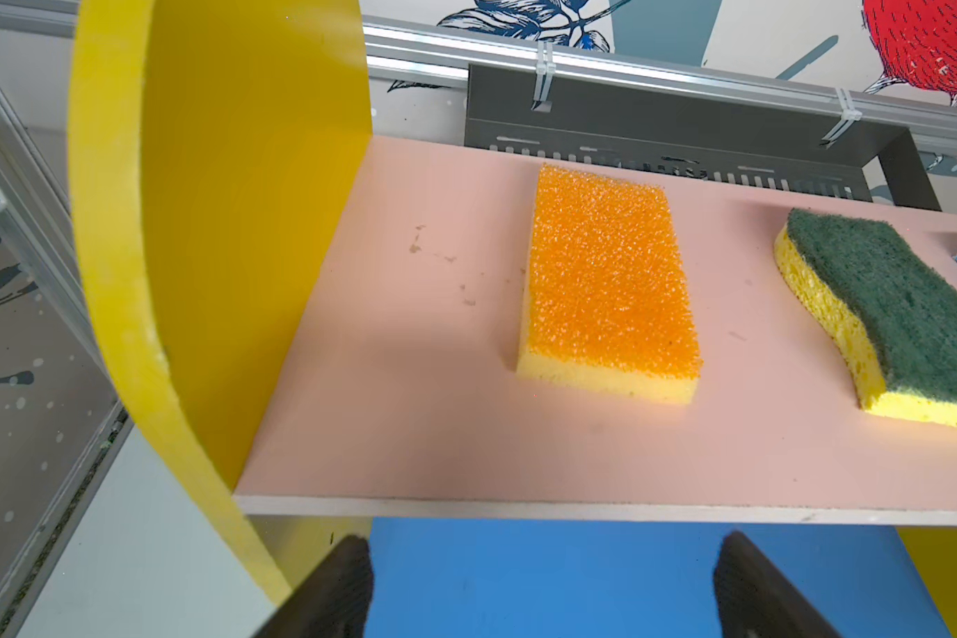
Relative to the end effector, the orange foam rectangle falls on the right.
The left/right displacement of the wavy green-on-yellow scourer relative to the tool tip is 16.7 centimetres to the right.
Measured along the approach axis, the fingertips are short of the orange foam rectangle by 11.3 centimetres.
